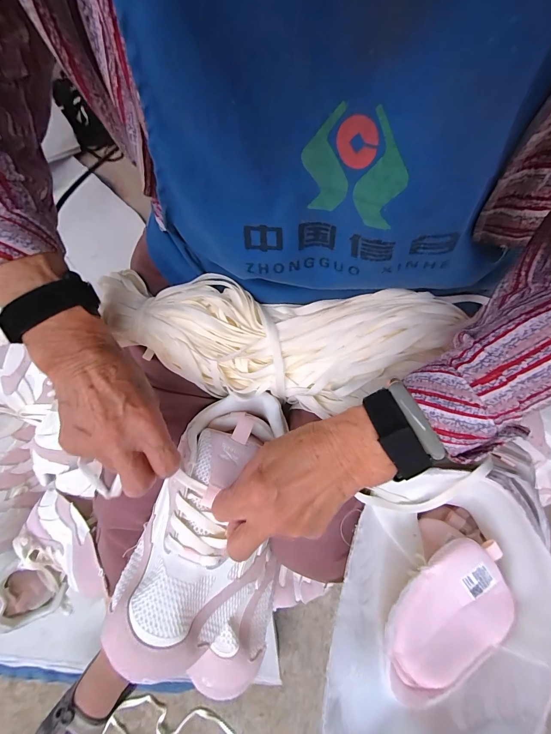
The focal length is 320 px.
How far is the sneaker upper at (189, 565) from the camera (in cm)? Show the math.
Edges: (267, 393), (208, 698)
Physical size ≈ 28.6 cm
Size in the image = √((267 − 208)² + (698 − 393)²) = 311 px
Depth = focal length × physical size ÷ size in the image = 320 × 28.6 ÷ 311 = 29.4 cm
